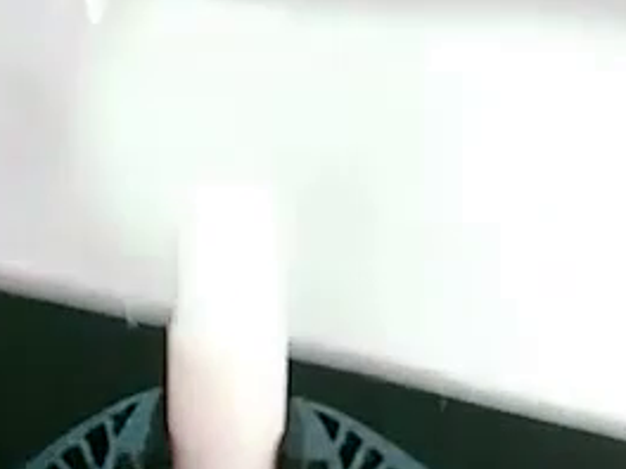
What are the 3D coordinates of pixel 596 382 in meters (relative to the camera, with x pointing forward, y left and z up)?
(0.479, -0.127, -0.066)

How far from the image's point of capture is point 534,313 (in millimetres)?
465

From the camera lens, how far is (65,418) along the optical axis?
1.784 ft

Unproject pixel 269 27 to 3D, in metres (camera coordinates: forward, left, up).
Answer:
(0.418, 0.017, 0.081)

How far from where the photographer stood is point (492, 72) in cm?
39.0

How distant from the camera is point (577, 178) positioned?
1.338 feet

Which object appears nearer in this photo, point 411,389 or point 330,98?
point 330,98

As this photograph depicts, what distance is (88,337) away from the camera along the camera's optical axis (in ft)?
1.934

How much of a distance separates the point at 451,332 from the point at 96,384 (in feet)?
0.635

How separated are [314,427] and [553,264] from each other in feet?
1.081

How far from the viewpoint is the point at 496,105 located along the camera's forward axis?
1.311ft

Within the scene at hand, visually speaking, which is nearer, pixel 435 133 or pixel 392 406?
pixel 435 133

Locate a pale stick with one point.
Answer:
(228,309)

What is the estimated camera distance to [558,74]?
38.0 centimetres

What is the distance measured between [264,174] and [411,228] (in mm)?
70

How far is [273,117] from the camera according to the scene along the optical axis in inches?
17.72

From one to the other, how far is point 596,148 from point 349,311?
0.541 ft
